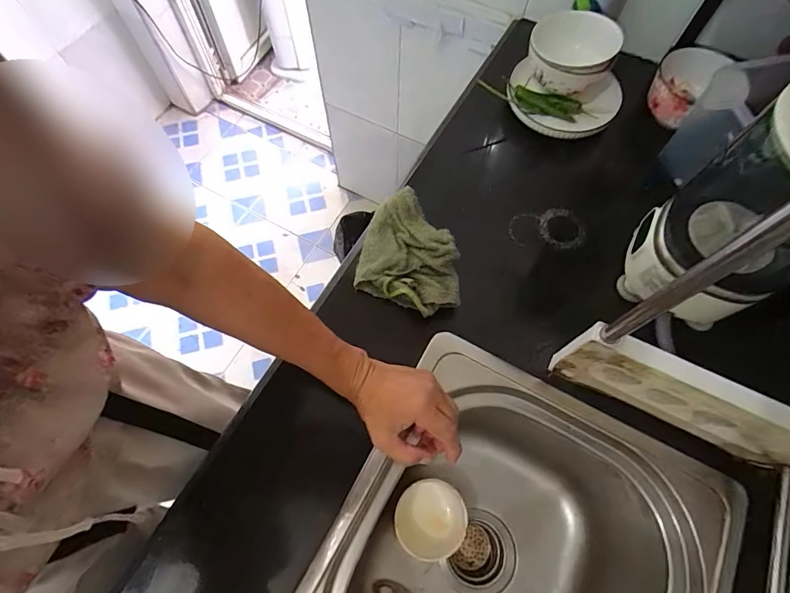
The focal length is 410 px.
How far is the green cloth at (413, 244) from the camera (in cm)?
51.6
